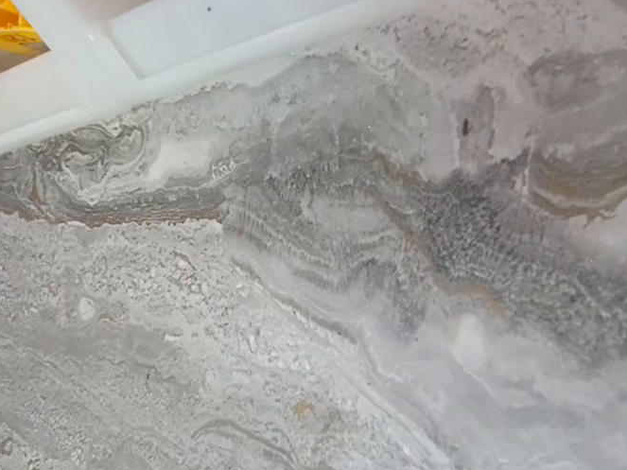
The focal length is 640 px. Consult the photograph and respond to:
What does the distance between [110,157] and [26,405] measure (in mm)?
125

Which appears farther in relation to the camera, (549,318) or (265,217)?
(265,217)

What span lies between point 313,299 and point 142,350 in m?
0.09

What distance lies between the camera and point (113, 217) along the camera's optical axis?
0.912ft

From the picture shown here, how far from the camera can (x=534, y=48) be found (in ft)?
0.62

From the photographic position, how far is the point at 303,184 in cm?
22.8

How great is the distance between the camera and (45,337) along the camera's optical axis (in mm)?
300

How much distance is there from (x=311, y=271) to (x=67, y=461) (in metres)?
0.16

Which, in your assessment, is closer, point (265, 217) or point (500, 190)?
point (500, 190)

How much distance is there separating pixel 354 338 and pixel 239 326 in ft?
0.16

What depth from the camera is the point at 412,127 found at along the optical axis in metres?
0.21

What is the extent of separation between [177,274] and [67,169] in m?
0.08

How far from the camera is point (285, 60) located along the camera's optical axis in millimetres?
233

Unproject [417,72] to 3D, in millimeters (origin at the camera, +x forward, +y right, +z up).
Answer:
(207, 33, 48)

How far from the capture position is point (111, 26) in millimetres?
213

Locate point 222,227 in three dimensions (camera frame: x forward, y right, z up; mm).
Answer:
(247, -35, 2)

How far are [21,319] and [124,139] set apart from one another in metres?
0.11

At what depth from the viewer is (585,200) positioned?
0.18m

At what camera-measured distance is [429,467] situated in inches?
7.91

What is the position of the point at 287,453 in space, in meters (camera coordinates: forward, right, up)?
(0.228, -0.009, -0.075)
